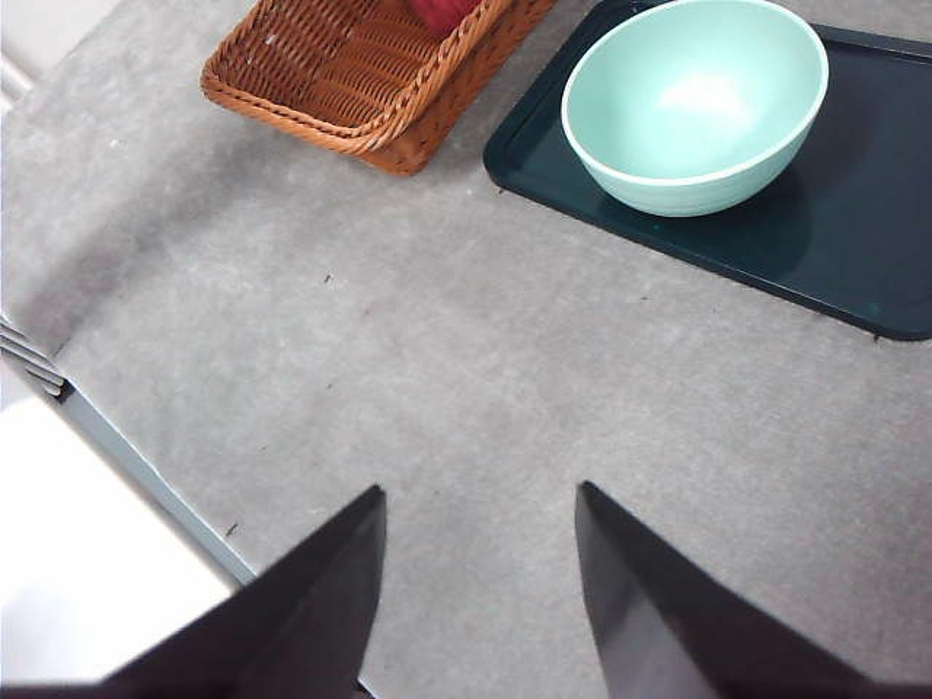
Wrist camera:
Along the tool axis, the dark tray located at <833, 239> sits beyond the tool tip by 205 millimetres.
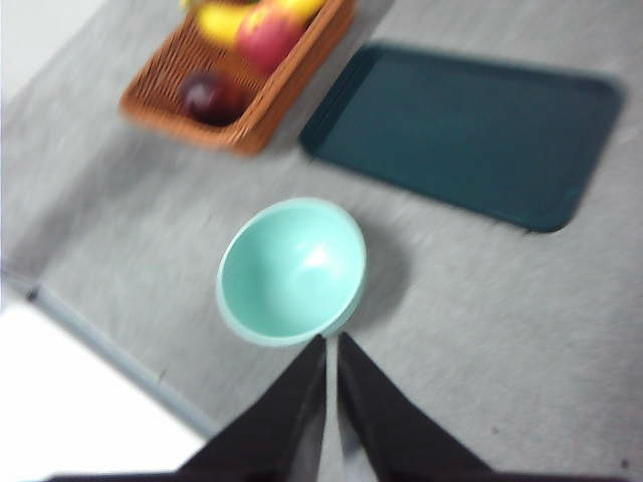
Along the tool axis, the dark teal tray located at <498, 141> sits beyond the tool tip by 298 millimetres.
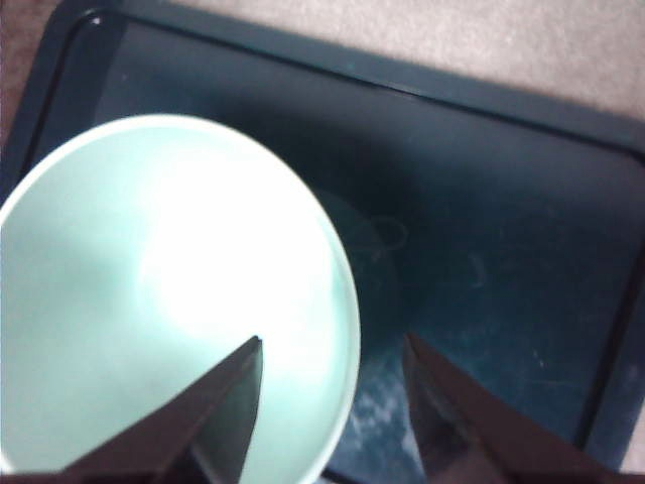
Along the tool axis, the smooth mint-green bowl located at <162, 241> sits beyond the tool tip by 64 millimetres.
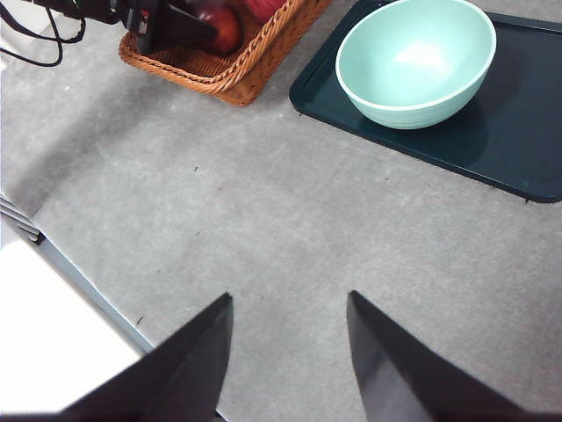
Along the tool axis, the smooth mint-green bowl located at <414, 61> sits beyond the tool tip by 287 millimetres.
